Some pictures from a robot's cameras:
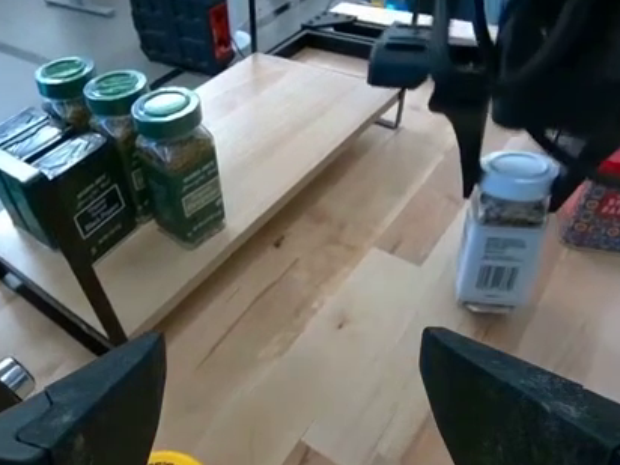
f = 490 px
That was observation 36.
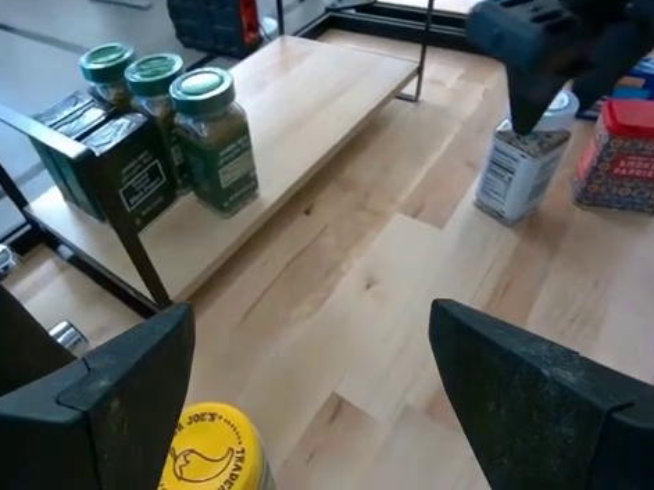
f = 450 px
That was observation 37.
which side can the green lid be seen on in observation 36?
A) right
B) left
B) left
